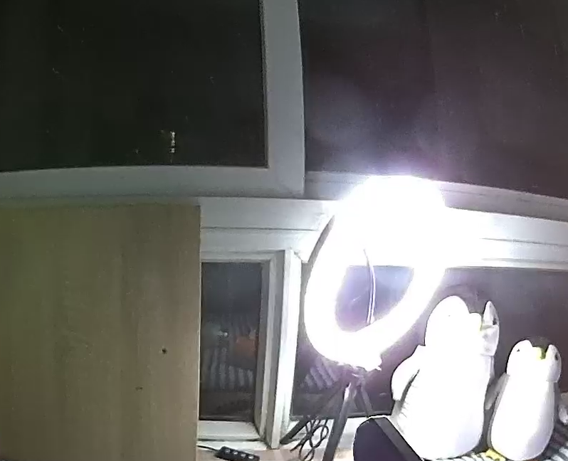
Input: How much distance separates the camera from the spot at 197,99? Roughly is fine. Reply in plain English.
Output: The camera is 66 cm from the spot at 197,99.
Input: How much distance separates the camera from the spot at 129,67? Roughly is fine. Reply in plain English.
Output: The camera is 64 cm from the spot at 129,67.
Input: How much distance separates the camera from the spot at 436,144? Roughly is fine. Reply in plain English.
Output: The camera is 77 cm from the spot at 436,144.
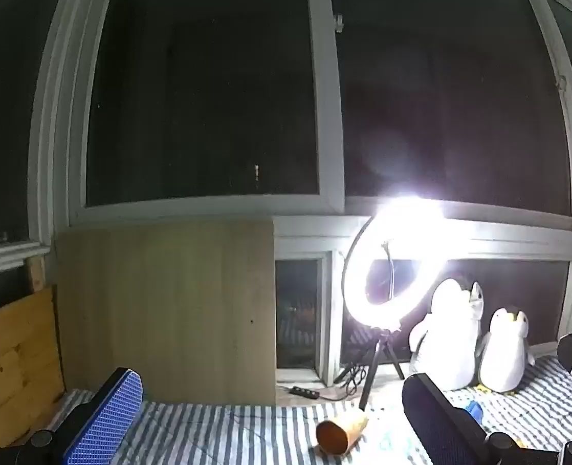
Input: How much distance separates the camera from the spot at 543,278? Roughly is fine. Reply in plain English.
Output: The camera is 78 cm from the spot at 543,278.
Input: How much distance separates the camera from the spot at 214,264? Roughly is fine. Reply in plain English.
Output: The camera is 66 cm from the spot at 214,264.
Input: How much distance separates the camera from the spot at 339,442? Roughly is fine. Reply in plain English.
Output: The camera is 46 cm from the spot at 339,442.
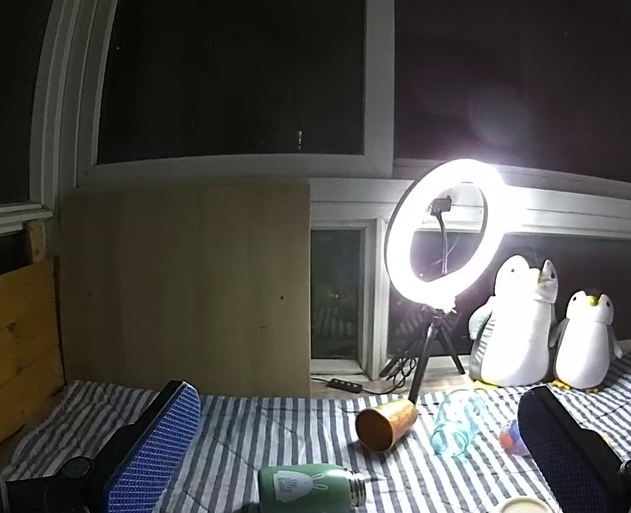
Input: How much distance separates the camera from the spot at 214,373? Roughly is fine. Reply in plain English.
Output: The camera is 71 cm from the spot at 214,373.
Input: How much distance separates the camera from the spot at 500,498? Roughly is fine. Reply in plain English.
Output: The camera is 40 cm from the spot at 500,498.
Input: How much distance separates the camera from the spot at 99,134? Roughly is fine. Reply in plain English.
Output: The camera is 76 cm from the spot at 99,134.
